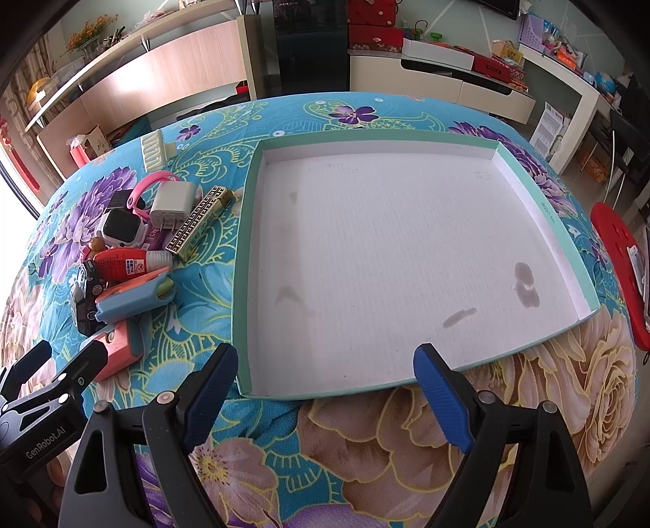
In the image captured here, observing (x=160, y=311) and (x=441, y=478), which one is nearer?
(x=441, y=478)

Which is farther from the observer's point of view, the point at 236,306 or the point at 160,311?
the point at 160,311

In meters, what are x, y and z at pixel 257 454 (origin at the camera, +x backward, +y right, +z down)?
(-0.120, -0.040, 0.106)

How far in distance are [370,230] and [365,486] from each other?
18.3 centimetres

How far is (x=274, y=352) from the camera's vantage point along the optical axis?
0.152m

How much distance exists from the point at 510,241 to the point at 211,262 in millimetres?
268

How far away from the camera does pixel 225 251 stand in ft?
0.632

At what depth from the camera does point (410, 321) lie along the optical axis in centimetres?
15.6

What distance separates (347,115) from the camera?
0.937 feet

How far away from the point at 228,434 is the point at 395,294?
0.144 meters

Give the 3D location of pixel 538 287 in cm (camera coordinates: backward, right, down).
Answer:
(-15.9, 18.8, 0.7)

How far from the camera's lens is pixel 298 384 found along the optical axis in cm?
14.2

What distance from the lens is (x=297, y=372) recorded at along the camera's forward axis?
0.477ft

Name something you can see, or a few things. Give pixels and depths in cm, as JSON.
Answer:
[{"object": "shallow teal-rimmed tray", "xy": [244, 260], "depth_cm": 16.2}]

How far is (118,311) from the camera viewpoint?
0.135 metres

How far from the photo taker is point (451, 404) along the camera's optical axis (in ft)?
0.231

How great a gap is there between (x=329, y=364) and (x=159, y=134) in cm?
32.1
